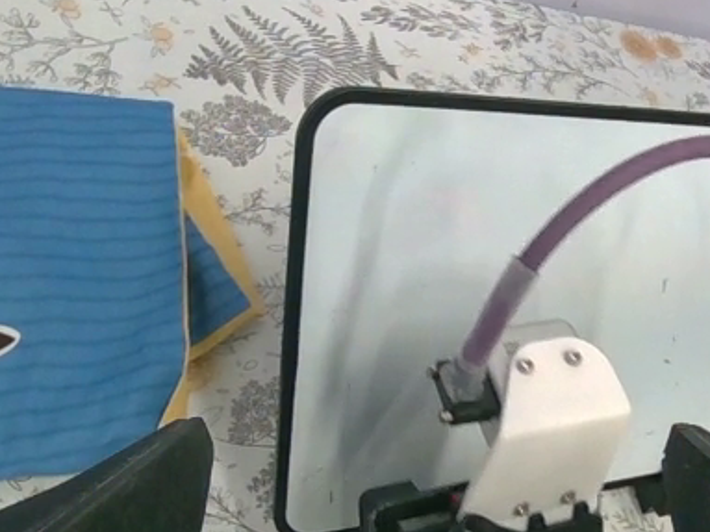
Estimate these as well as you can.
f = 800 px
Pixel x=675, y=310 and pixel x=709, y=175: distance?
Options: 1.3 in | 2.8 in
Answer:
2.8 in
How far away does pixel x=705, y=73 sit from the point where this was shot?
Options: 29.8 in | 50.8 in
Answer:
29.8 in
Has pixel x=709, y=175 got more than 40 in of space between it and the camera?
Options: Yes | No
Answer:
No
What's the range from the camera to pixel x=0, y=26?
Options: 20.5 in | 55.4 in | 33.7 in | 12.5 in
Answer:
20.5 in
Judging from the image, how far is pixel x=0, y=26 from pixel x=121, y=379?
Options: 14.3 in | 10.1 in
Answer:
10.1 in
Pixel x=121, y=379 closer than pixel x=197, y=10?
Options: No | Yes
Answer:
Yes
What's the distance from my viewpoint to pixel x=675, y=310?
Options: 15.4 in | 9.6 in
Answer:
15.4 in
